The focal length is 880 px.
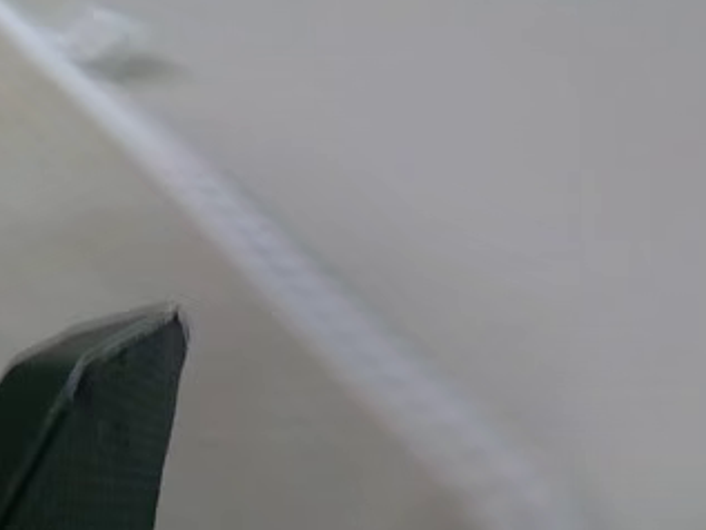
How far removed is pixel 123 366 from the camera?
3.33 inches

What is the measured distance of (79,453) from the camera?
0.239 feet

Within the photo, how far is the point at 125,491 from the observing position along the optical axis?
0.084 metres

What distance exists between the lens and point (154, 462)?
0.094 m
